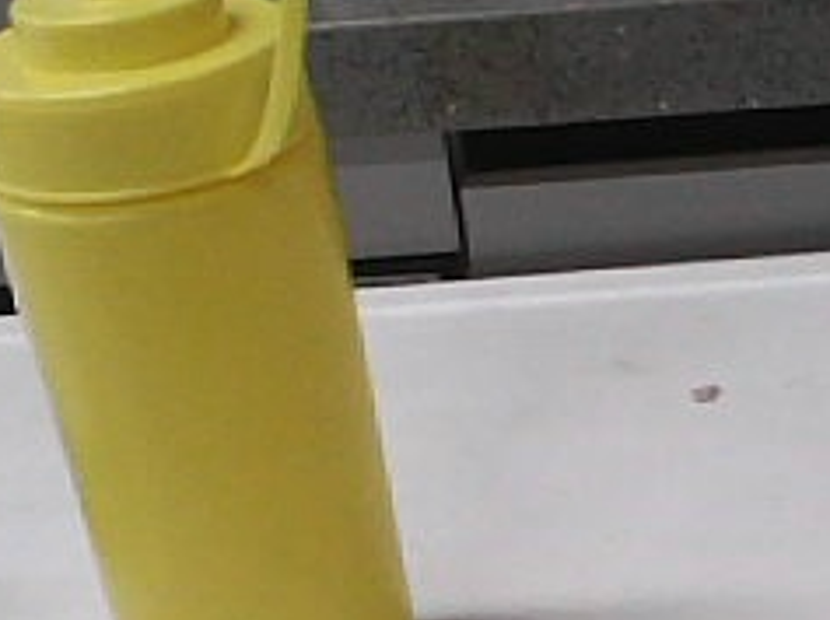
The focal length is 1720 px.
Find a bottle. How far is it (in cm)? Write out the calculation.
Location: (138, 106)
Endpoints: (18, 298), (350, 270)
Size in pixels = √((350 − 18)² + (298 − 270)²) = 333 px
Real size ≈ 6.1 cm
Depth = focal length × real size ÷ size in pixels = 1720 × 6.1 ÷ 333 = 31.5 cm
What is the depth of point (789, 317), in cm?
55.5
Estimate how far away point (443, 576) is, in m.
0.45
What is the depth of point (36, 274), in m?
0.32
